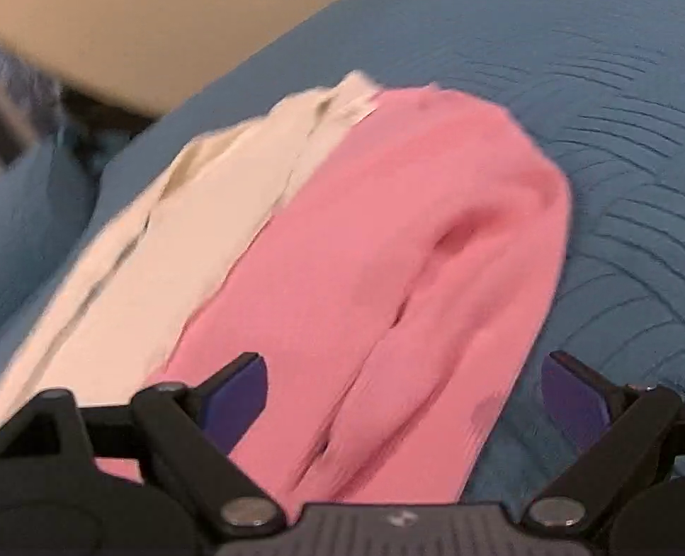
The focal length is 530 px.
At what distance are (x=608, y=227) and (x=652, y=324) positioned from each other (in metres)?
0.055

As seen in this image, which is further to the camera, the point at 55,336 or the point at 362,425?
the point at 55,336

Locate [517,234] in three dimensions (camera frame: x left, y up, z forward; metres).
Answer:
(-0.081, 0.020, 0.234)

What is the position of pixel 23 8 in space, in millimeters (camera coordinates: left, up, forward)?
(685, 543, 846)

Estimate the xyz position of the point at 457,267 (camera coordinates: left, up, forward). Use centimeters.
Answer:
(-5.3, 0.5, 24.1)

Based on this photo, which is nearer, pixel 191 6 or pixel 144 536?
pixel 144 536

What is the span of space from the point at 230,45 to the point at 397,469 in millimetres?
1019

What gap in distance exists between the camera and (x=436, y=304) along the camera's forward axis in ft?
0.767

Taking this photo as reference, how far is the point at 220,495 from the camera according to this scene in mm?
68

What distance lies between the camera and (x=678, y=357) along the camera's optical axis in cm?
16.2

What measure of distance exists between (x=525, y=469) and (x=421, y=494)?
4.0 centimetres

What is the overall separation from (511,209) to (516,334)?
0.070m

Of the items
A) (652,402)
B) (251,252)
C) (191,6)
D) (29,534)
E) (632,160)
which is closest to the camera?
(29,534)

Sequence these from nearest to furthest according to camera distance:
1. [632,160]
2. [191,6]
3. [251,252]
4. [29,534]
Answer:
[29,534]
[632,160]
[251,252]
[191,6]

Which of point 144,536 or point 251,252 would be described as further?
point 251,252

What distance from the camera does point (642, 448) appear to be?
0.066m

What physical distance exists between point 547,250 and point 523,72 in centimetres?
17.7

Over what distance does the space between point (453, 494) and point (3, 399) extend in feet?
1.577

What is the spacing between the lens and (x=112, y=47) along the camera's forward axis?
0.944 metres

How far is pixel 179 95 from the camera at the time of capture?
1032 mm

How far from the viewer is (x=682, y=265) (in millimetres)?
180

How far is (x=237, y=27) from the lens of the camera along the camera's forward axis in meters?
0.996

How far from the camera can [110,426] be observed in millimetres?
88
